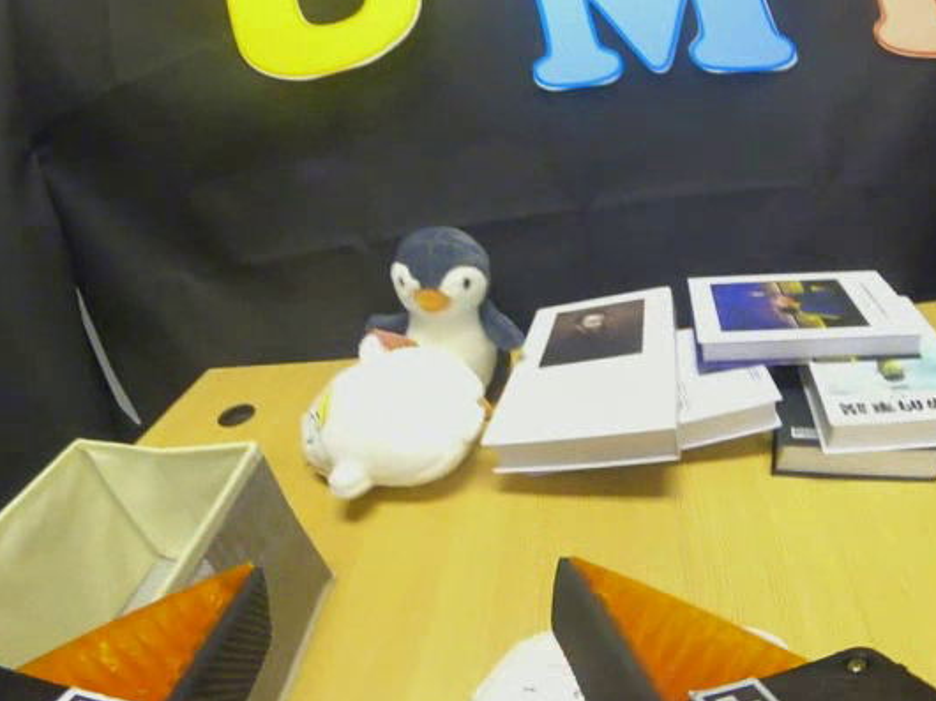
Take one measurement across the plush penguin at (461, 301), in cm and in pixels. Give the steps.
Real size ≈ 15.4 cm
Edges: (393, 268), (520, 330)
Apparent size = √((520 − 393)² + (330 − 268)²) = 141 px
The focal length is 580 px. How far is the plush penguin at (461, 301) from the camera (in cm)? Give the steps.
Depth = focal length × real size ÷ apparent size = 580 × 15.4 ÷ 141 = 63.3 cm
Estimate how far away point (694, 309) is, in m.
0.554
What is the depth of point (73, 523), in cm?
40.6
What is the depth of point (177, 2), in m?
0.710
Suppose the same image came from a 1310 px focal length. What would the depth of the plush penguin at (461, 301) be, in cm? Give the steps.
Depth = focal length × real size ÷ apparent size = 1310 × 15.4 ÷ 141 = 143.1 cm
